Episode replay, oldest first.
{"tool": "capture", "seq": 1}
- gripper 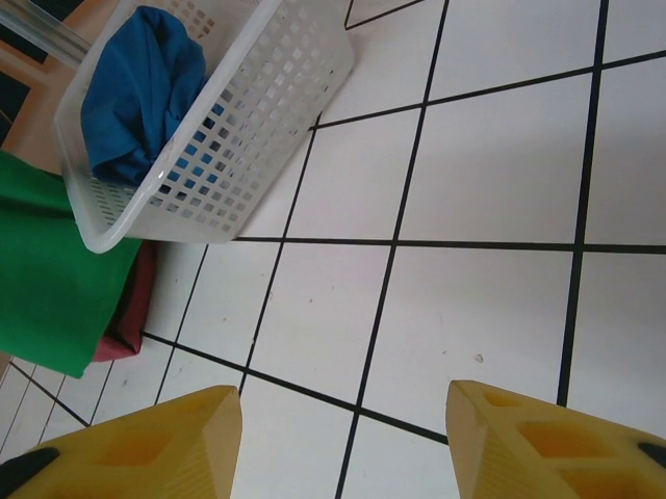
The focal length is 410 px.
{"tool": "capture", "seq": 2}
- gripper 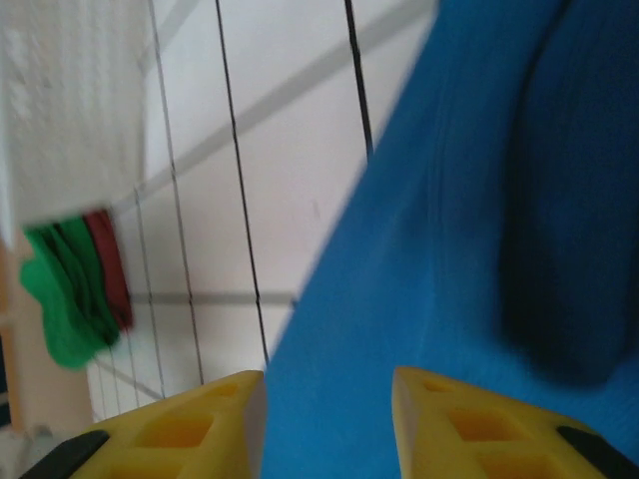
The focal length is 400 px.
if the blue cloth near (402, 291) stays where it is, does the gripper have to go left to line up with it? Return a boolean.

false

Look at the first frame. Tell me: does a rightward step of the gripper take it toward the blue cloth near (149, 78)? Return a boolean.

false

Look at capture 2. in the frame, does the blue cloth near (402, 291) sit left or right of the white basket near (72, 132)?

right

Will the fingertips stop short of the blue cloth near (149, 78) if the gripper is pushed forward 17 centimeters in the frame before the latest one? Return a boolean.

true

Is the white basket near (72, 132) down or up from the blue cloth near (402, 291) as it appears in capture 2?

up

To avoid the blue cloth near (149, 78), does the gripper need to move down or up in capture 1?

down

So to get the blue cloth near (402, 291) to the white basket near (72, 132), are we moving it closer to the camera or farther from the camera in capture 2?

farther

